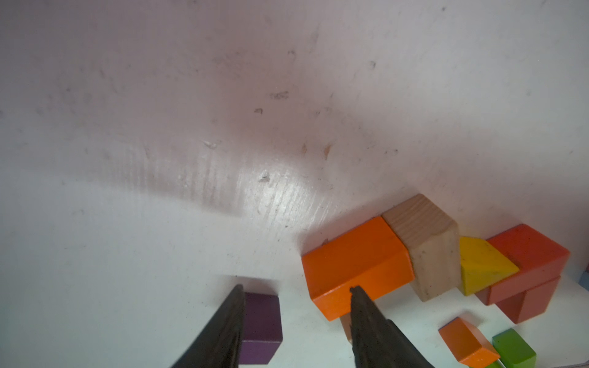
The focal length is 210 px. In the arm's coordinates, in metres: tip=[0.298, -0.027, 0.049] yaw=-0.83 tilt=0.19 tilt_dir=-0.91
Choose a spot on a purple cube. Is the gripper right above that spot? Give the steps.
Purple cube: at (262, 325)
Spot straight below the gripper: (283, 236)
Offset right in the image ≈ -0.018 m
Offset up in the image ≈ -0.051 m
Image right, in the arm's axes = (cos(yaw), sin(yaw)) = (cos(-0.83), sin(-0.83)) = (0.675, -0.738)
Image up, in the arm's axes = (-sin(yaw), cos(yaw)) = (0.738, 0.675)
Move = offset right * image right + offset up * image up = -0.018 * (0.675, -0.738) + (-0.051) * (0.738, 0.675) = (-0.050, -0.021) m
New position = tip + move = (0.298, -0.027) + (-0.050, -0.021) = (0.248, -0.048) m
Length of the move = sqrt((-0.050)^2 + (-0.021)^2) = 0.054 m
Lined up (within 0.02 m)? 0.054 >= 0.02, so no
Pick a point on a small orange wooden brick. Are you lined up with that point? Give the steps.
Small orange wooden brick: at (471, 348)
Spot straight below the gripper: (283, 236)
Offset right in the image ≈ 0.187 m
Offset up in the image ≈ -0.153 m
Image right, in the arm's axes = (cos(yaw), sin(yaw)) = (cos(-0.83), sin(-0.83)) = (0.675, -0.738)
Image up, in the arm's axes = (-sin(yaw), cos(yaw)) = (0.738, 0.675)
Move = offset right * image right + offset up * image up = 0.187 * (0.675, -0.738) + (-0.153) * (0.738, 0.675) = (0.013, -0.241) m
New position = tip + move = (0.298, -0.027) + (0.013, -0.241) = (0.311, -0.268) m
Length of the move = sqrt(0.013^2 + (-0.241)^2) = 0.241 m
Lined up (within 0.02 m)? 0.241 >= 0.02, so no
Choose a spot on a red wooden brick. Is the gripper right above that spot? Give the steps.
Red wooden brick: at (537, 253)
Spot straight below the gripper: (283, 236)
Offset right in the image ≈ 0.181 m
Offset up in the image ≈ -0.024 m
Image right, in the arm's axes = (cos(yaw), sin(yaw)) = (cos(-0.83), sin(-0.83)) = (0.675, -0.738)
Image up, in the arm's axes = (-sin(yaw), cos(yaw)) = (0.738, 0.675)
Move = offset right * image right + offset up * image up = 0.181 * (0.675, -0.738) + (-0.024) * (0.738, 0.675) = (0.104, -0.150) m
New position = tip + move = (0.298, -0.027) + (0.104, -0.150) = (0.402, -0.177) m
Length of the move = sqrt(0.104^2 + (-0.150)^2) = 0.183 m
Lined up (within 0.02 m)? 0.183 >= 0.02, so no
